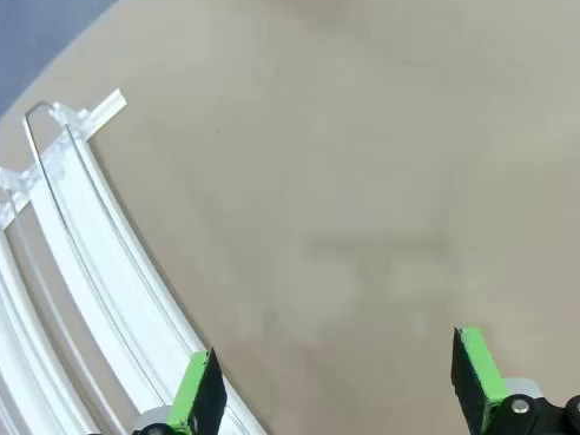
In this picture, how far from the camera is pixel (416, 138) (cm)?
Around 24.5 cm.

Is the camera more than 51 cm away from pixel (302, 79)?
No.

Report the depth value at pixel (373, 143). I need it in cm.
The depth is 25.0 cm.

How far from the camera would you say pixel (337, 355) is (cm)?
It's 23.8 cm away.

